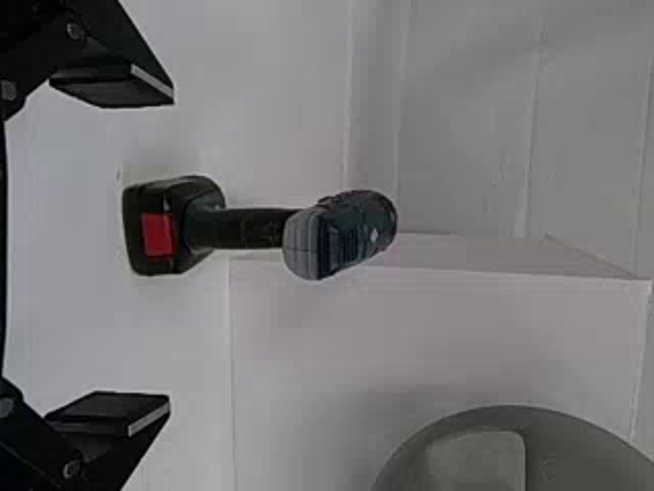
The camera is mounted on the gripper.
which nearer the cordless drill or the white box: The cordless drill.
